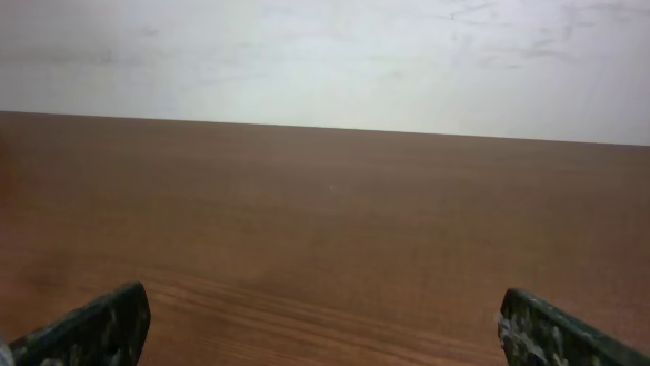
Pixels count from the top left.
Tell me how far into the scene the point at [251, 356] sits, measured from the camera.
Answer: 276 millimetres
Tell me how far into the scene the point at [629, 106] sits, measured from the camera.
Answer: 507 millimetres
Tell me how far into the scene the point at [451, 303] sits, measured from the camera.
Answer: 307 millimetres
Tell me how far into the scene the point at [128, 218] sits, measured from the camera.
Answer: 446 millimetres
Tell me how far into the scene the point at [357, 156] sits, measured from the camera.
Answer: 553 millimetres
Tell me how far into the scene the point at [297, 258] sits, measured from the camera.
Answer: 366 millimetres
